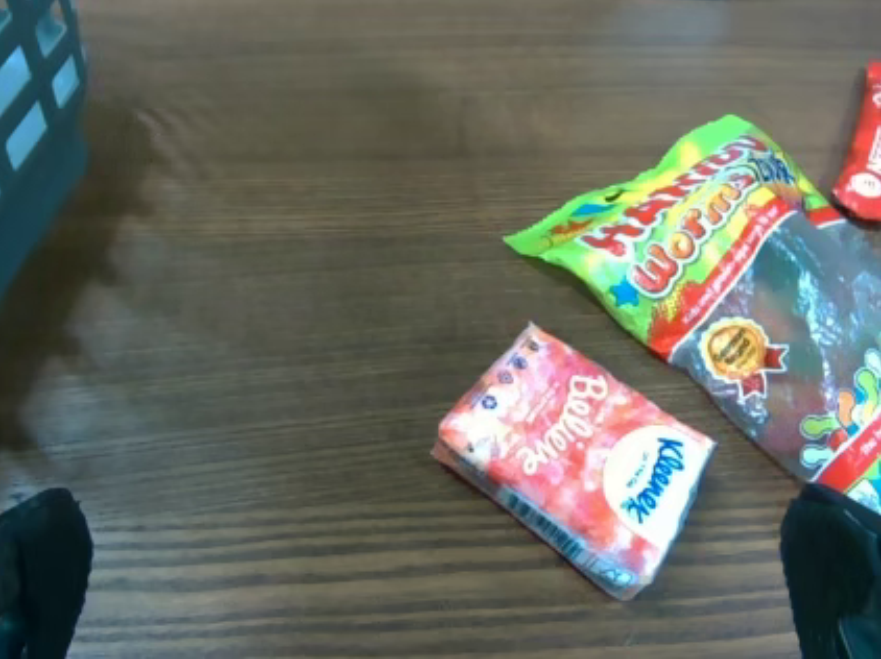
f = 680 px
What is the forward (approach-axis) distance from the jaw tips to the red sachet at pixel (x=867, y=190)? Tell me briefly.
Roughly 23.8cm.
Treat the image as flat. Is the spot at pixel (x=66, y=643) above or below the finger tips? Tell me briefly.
In the image, the spot at pixel (x=66, y=643) is below the finger tips.
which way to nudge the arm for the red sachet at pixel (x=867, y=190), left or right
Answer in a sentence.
The answer is right.
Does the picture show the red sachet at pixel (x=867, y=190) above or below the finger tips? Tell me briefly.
The red sachet at pixel (x=867, y=190) appears above the finger tips in the picture.
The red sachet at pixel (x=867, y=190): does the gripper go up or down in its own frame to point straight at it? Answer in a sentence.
Move the gripper down.
